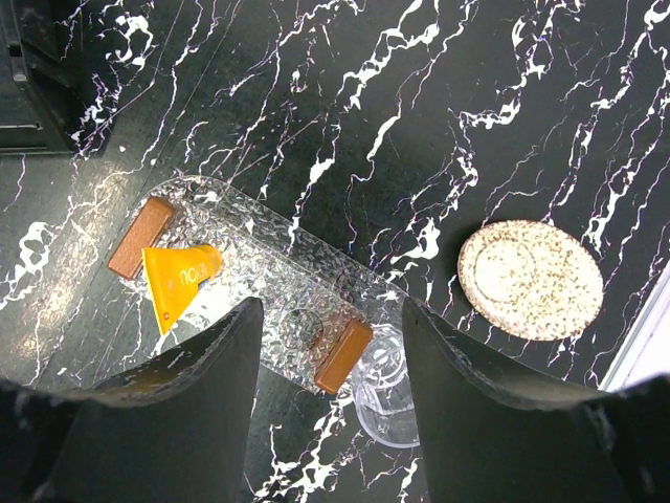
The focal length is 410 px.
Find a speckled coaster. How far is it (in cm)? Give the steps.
Position in the image: (529, 277)
Endpoints: (530, 221), (530, 339)
Apparent size = 339 - 221 = 118 px
Actual size ≈ 11.9 cm
Depth = focal length × actual size / apparent size = 410 × 11.9 / 118 = 41.3 cm
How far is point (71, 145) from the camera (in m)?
0.31
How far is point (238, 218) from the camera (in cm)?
36.7
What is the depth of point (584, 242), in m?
0.43
